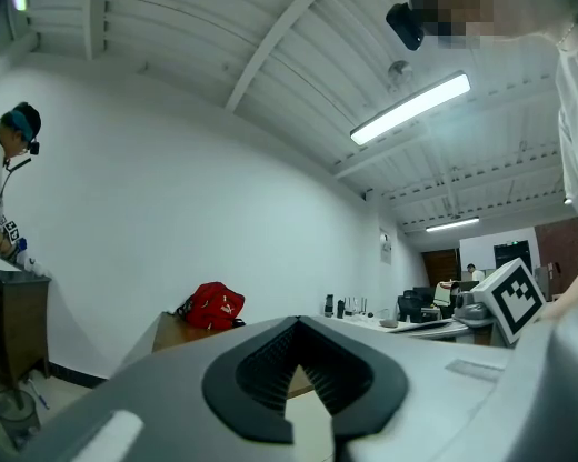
1. Tell me: the spot at pixel [444, 226] or the spot at pixel [280, 310], which is nearer the camera?
The spot at pixel [280, 310].
2. I want to know how far the spot at pixel [182, 152] is from the camera.
121 cm.
3. Length of the straight line joining the spot at pixel [182, 152] and the spot at pixel [332, 130]?
167 cm.
4. Could you estimate how far the spot at pixel [442, 243] is from the camera?
413 cm.
